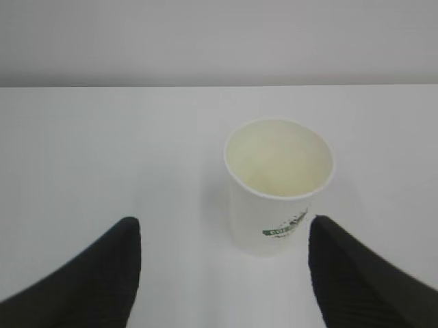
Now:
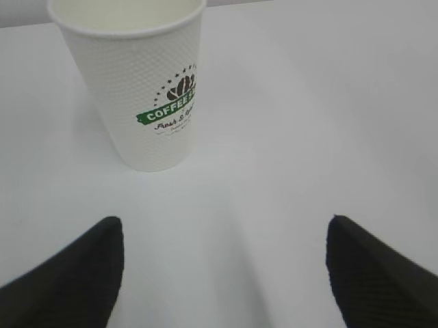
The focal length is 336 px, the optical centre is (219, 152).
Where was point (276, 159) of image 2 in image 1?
hidden
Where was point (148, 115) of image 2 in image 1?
[271, 231]
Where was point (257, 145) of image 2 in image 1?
hidden
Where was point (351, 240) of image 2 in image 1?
on the gripper
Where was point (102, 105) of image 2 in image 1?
[239, 217]
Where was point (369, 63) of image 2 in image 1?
out of view
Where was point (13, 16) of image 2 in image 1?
[152, 77]
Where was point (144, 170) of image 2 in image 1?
[252, 256]
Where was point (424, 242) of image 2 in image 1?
out of view
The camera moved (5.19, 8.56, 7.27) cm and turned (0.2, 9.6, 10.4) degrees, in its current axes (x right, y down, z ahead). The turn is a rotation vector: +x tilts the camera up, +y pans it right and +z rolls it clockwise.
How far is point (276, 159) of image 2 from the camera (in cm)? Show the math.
In image 1: hidden, so can't triangulate
Estimated depth ≈ 26.6 cm
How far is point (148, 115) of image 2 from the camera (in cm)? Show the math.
In image 1: (271, 231)
Lens distortion: small
With the camera's turn undone = (271, 231) rotated by (-0.2, -9.6, -10.4) degrees = (228, 226)
Shift in y = 226 - 115 = 111 px
Pixels from centre = 226 - 152 = 74 px
Depth = (focal length · move down - pixels from centre · move ahead) / shift = (336 · 8.56 - 74 · 7.27) / 111 = (2876.16 - 537.98) / 111 = 2338.18 / 111 = 21.1 cm
